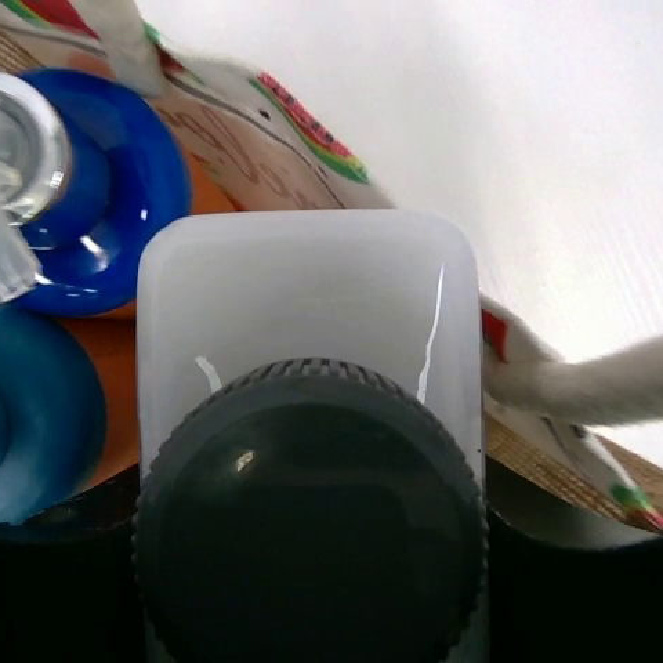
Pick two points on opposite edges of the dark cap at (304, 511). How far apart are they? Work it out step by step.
Physical span ≈ 4.5 cm
Endpoints: (137, 511), (482, 511)
Span in the image = 482 − 137 = 345 px
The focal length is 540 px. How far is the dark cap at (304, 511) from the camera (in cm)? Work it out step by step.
Distance from the camera = focal length × physical span ÷ span in the image = 540 × 4.5 ÷ 345 = 7.0 cm
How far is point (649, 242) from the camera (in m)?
0.254
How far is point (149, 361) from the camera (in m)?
0.086
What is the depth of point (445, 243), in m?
0.089
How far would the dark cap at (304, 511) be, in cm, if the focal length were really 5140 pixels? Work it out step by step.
Distance from the camera = focal length × physical span ÷ span in the image = 5140 × 4.5 ÷ 345 = 67.0 cm
